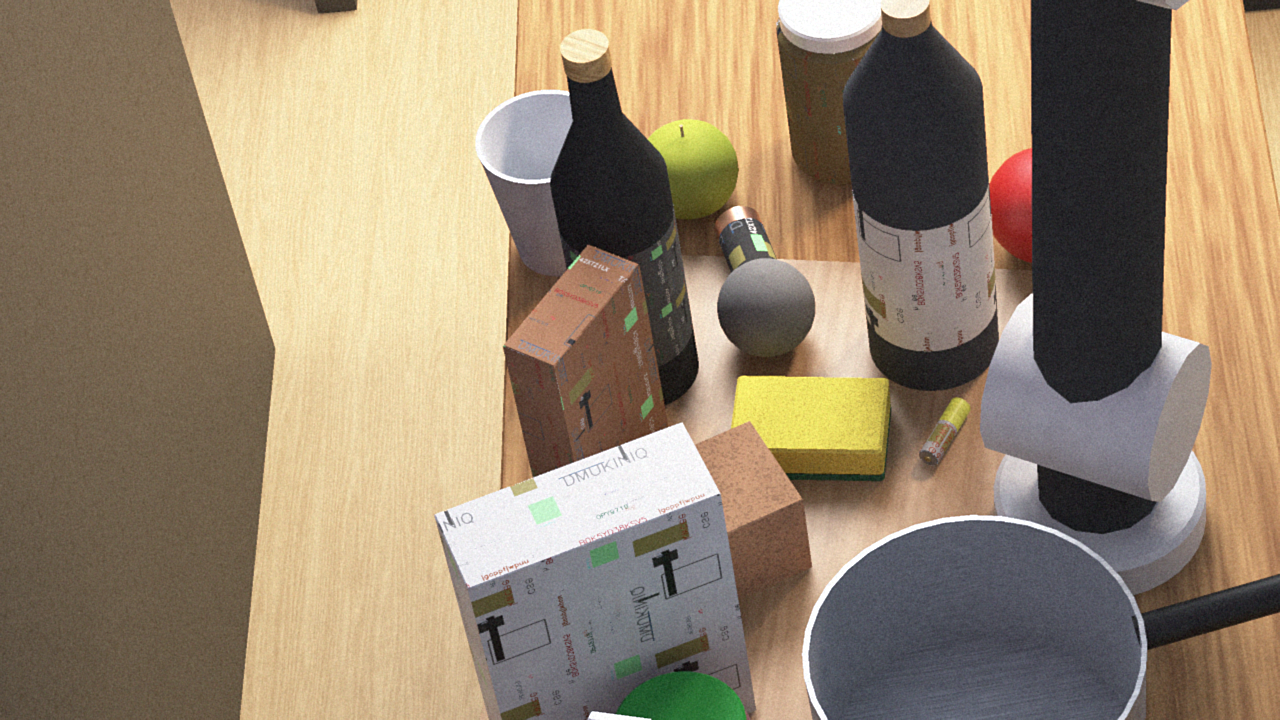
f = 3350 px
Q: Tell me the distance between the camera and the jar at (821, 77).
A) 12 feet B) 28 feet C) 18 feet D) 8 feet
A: D
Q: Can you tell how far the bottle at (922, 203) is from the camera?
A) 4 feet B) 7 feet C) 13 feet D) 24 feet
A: B
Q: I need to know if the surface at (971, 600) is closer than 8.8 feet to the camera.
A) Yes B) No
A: A
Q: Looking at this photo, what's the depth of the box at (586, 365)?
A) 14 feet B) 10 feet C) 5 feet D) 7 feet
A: D
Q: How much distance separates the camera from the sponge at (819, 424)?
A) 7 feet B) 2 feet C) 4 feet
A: A
